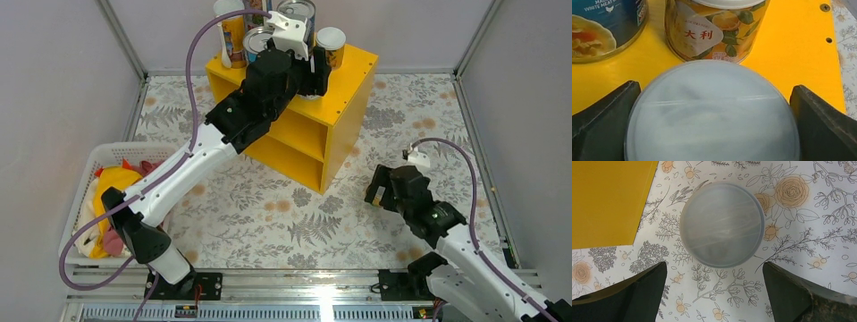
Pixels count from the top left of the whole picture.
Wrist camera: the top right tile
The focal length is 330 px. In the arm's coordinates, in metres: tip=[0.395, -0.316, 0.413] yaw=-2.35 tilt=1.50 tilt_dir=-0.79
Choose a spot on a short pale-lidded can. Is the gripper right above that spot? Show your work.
Short pale-lidded can: at (712, 156)
Going straight down, the gripper lands at: (712, 91)
Error right in the image ~ -0.002 m
Error up in the image ~ -0.035 m
Image right, in the arm's axes = (cos(yaw), sin(yaw)) = (cos(-2.35), sin(-2.35)) = (-0.703, -0.711)
Image up, in the arm's axes = (-sin(yaw), cos(yaw)) = (0.711, -0.703)
Move = error right * image right + error up * image up = -0.002 * (-0.703, -0.711) + (-0.035) * (0.711, -0.703) = (-0.023, 0.026) m
New position = tip + move = (0.395, -0.316) + (-0.023, 0.026) = (0.372, -0.290) m
Length of the move = sqrt((-0.023)**2 + 0.026**2) = 0.035 m
Lined up (within 0.02 m)? 0.035 >= 0.02, so no
